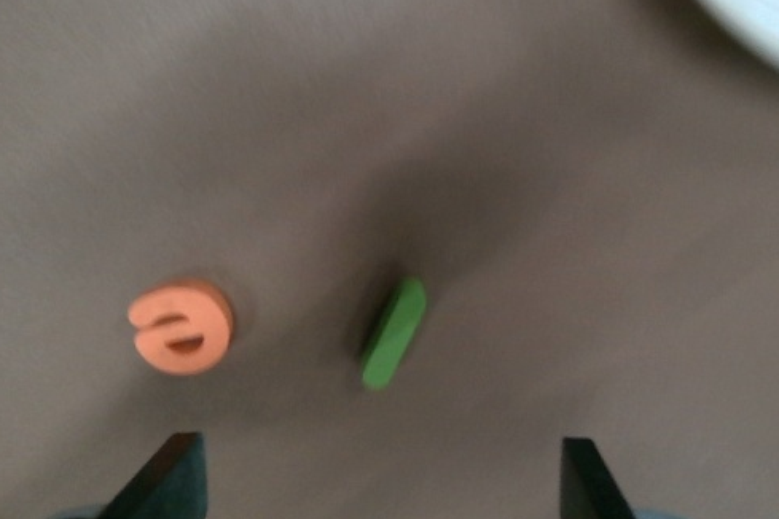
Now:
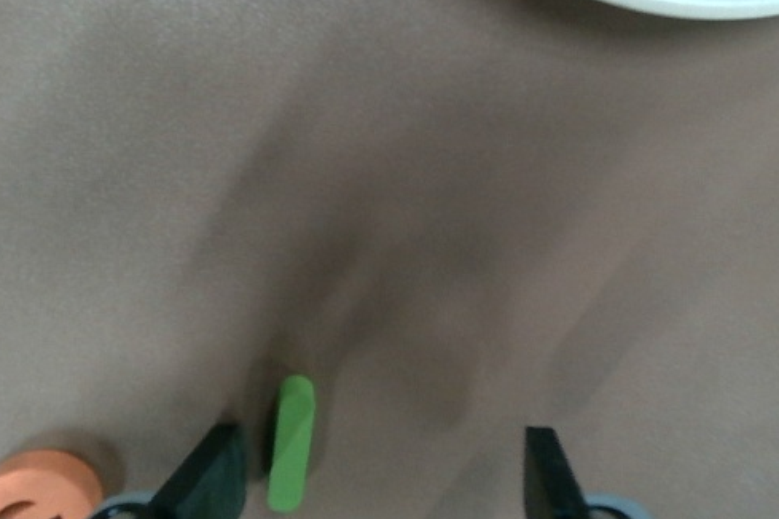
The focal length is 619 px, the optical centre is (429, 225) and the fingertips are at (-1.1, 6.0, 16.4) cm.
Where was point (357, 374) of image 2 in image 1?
[460, 297]
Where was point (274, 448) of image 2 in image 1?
[380, 336]
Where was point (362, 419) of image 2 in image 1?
[455, 337]
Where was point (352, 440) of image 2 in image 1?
[439, 348]
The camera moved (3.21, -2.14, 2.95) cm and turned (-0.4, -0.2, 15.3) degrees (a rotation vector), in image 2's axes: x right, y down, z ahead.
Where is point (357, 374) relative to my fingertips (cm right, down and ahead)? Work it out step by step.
Match in image 1: (460, 297)
Lens distortion: small
Without the rotation = (460, 297) rotated by (0.4, 0.2, -15.3) degrees = (479, 282)
Parallax in x = 479 − 357 = 122 px
Pixels from centre = 479 − 429 = 50 px
Depth = (focal length × move right − pixels from centre × move ahead) / parallax = (619 × 3.21 − 50 × 2.95) / 122 = (1986.99 − 147.5) / 122 = 1839.49 / 122 = 15.1 cm
Right of the camera = (x − centre x) × depth / focal length = (357 − 429) × 15.1 / 619 = -1.8 cm
Down from the camera = (y − centre y) × depth / focal length = (374 − 225) × 15.1 / 619 = 3.6 cm
Offset = (right, down, depth) − fingertips = (-1.8, 3.6, 15.1) − (-1.1, 6.0, 16.4) = (-0.7, -2.4, -1.3) cm
Between the fingers? no
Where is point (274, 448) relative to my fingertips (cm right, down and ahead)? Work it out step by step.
Match in image 1: (380, 336)
Lens distortion: small
Without the rotation = (380, 336) rotated by (0.4, 0.2, -15.3) degrees = (413, 340)
Parallax in x = 413 − 274 = 139 px
Pixels from centre = 413 − 429 = -16 px
Depth = (focal length × move right − pixels from centre × move ahead) / parallax = (619 × 3.21 − (-16) × 2.95) / 139 = (1986.99 − (-47.2)) / 139 = 2034.19 / 139 = 14.6 cm
Right of the camera = (x − centre x) × depth / focal length = (274 − 429) × 14.6 / 619 = -3.7 cm
Down from the camera = (y − centre y) × depth / focal length = (448 − 225) × 14.6 / 619 = 5.3 cm
Offset = (right, down, depth) − fingertips = (-3.7, 5.3, 14.6) − (-1.1, 6.0, 16.4) = (-2.6, -0.7, -1.8) cm
Between the fingers? maybe
